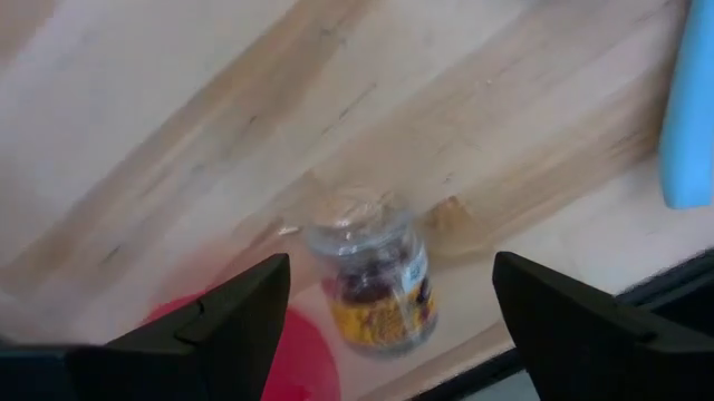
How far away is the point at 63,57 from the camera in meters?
0.119

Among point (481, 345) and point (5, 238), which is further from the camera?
point (481, 345)

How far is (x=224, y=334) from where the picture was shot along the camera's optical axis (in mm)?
67

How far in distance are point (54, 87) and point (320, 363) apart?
14.7cm

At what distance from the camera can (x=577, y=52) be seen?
4.92 inches

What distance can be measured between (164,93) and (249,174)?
1.59 inches

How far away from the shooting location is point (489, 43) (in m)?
0.122

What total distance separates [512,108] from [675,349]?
0.098 metres

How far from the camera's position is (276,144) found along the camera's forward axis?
13.6 cm

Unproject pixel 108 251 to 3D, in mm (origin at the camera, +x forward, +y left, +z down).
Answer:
(155, 109, 21)

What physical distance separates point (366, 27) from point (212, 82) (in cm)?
5.6

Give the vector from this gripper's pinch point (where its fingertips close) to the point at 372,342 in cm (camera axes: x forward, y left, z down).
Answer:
(2.7, 0.6, 3.4)

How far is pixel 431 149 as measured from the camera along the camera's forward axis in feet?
0.458

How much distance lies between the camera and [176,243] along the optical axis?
0.155 metres

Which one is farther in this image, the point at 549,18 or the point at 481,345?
the point at 481,345

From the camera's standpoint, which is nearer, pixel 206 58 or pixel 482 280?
pixel 206 58

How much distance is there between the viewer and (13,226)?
0.148 metres

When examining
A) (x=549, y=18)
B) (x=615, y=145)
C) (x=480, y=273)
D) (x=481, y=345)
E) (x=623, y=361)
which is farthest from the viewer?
(x=481, y=345)

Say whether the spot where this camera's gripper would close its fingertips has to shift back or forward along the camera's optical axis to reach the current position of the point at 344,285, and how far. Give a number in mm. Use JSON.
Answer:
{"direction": "forward", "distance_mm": 26}

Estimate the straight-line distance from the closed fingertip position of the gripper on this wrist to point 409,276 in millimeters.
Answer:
24

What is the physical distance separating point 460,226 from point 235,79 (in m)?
0.106

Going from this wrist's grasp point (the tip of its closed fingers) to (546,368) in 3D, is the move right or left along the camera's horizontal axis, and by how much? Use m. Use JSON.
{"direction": "right", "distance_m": 0.032}

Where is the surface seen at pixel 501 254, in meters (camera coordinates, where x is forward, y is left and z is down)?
(0.104, -0.041, 0.015)

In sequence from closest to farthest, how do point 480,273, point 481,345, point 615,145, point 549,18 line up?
1. point 549,18
2. point 615,145
3. point 480,273
4. point 481,345

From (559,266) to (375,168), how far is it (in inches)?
3.98

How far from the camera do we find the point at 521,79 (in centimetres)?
12.8

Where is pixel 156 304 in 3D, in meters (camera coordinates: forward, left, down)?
(0.170, 0.096, 0.048)
